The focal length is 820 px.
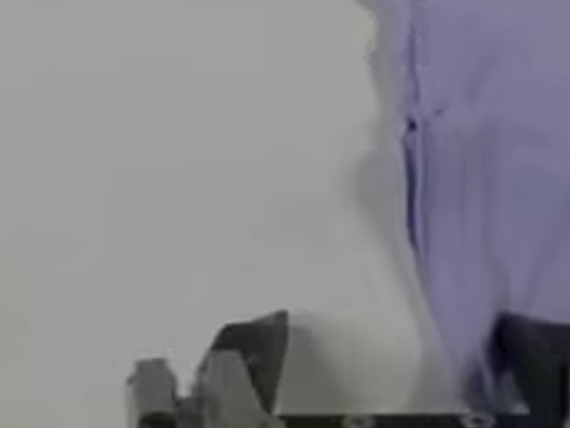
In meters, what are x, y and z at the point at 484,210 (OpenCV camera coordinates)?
(0.074, -0.002, 0.298)

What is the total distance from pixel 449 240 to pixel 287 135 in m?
0.088

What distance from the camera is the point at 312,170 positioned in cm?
32.3

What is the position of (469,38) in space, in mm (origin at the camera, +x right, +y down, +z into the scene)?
(90, -85, 389)

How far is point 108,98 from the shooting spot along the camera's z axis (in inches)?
14.37

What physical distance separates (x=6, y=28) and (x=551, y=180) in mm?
273

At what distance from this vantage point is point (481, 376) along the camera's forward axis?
9.86 inches

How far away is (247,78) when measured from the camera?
14.68 inches

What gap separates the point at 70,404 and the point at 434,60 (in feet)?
0.724

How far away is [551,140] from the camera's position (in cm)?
32.7

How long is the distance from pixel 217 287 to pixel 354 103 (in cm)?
11.7

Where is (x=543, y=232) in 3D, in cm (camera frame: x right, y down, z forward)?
(9.3, 0.7, 28.9)

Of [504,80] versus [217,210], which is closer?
[217,210]

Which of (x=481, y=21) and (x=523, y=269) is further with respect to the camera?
(x=481, y=21)

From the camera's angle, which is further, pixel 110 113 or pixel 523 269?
pixel 110 113

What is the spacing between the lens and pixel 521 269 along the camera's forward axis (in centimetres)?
27.7

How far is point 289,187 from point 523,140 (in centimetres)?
9.8

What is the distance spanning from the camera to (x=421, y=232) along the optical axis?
0.288 m

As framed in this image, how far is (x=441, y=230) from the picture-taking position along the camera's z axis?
0.291 meters

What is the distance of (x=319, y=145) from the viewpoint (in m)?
0.333

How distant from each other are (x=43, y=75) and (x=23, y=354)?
16.1 cm
